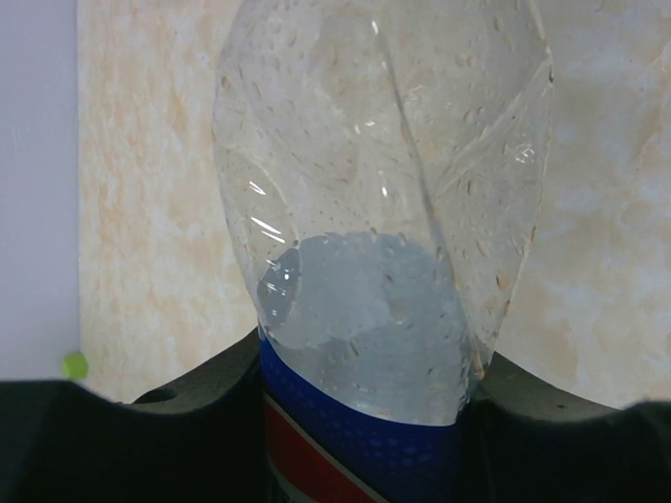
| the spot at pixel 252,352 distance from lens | 99 millimetres. |
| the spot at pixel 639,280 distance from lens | 189 millimetres. |
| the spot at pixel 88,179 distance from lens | 591 millimetres. |
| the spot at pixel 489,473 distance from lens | 75 millimetres. |
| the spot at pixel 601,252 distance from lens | 198 millimetres. |
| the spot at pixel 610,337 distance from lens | 198 millimetres. |
